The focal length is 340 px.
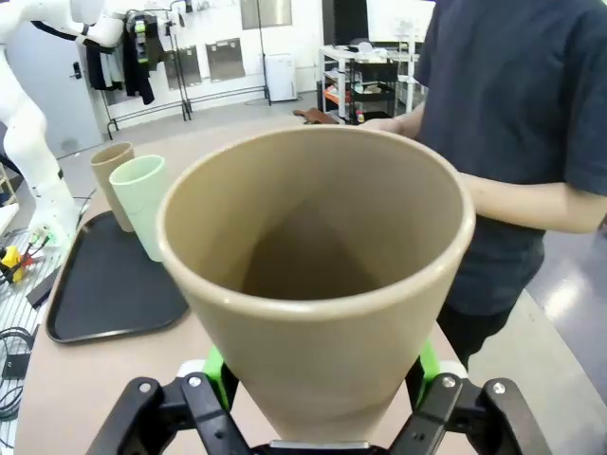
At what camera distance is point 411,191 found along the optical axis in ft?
0.338

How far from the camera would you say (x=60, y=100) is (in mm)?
3086

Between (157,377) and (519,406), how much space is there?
402mm

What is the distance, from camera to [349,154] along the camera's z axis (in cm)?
11.3

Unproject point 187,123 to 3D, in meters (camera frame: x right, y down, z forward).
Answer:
(-1.396, -1.362, 3.725)

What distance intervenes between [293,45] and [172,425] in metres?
4.523

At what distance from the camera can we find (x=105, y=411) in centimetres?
32.8

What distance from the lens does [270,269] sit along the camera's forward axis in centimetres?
13.8

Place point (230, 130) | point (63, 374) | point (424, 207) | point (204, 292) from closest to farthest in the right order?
1. point (204, 292)
2. point (424, 207)
3. point (63, 374)
4. point (230, 130)

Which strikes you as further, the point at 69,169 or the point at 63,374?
the point at 69,169

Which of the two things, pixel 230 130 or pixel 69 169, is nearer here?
pixel 230 130

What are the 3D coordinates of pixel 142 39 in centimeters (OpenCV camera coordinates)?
(-44.7, -54.9, 74.8)

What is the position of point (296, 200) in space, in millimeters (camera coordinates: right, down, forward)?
(-3, -14, 125)

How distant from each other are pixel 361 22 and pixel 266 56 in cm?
138.7

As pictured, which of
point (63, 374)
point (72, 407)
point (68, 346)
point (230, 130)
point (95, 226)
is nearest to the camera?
point (72, 407)

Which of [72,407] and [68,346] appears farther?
[68,346]

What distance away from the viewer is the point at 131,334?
0.423 metres

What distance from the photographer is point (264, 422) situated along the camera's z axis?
1.071 feet

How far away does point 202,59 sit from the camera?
367.8cm

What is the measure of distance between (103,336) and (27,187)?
4020 mm

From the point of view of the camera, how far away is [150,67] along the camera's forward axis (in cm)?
332.0

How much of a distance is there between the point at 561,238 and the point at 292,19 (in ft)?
12.462

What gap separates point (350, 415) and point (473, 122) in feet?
1.543
